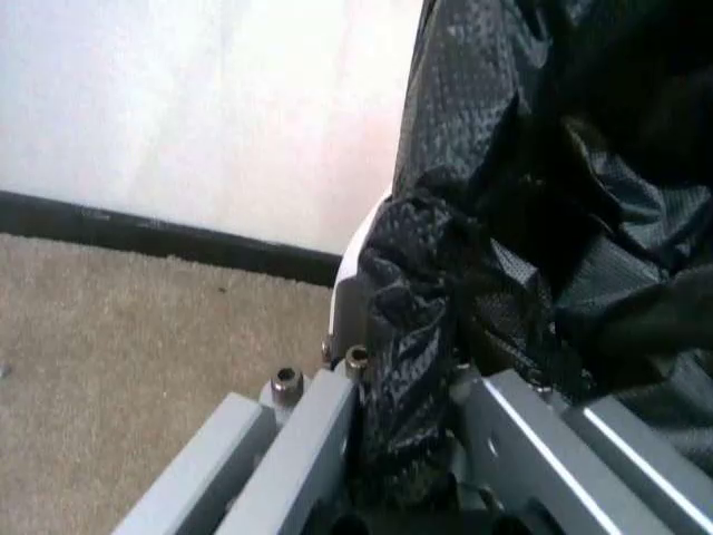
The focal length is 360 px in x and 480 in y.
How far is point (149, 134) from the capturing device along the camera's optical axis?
40.2 cm

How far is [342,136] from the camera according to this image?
1.346ft

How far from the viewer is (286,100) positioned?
38.2cm

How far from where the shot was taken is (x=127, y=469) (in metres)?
0.386

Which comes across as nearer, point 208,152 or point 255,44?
point 255,44

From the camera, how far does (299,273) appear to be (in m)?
0.544

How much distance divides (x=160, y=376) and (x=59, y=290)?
160 millimetres

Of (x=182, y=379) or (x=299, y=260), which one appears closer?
(x=182, y=379)

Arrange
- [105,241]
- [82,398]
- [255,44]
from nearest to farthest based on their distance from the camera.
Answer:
[255,44]
[82,398]
[105,241]

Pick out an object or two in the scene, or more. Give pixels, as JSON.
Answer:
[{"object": "bag", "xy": [524, 245]}]

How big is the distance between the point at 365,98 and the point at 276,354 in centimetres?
27.6

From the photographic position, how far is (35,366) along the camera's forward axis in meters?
0.409

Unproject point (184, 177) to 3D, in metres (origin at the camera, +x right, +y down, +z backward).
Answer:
(-0.208, -0.082, -0.441)

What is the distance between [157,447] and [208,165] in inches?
9.85

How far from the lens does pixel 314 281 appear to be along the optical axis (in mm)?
555

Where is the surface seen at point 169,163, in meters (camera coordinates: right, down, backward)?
(-0.218, -0.092, -0.426)

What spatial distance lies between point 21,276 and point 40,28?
0.248 metres

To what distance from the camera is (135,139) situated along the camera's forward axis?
0.406 metres
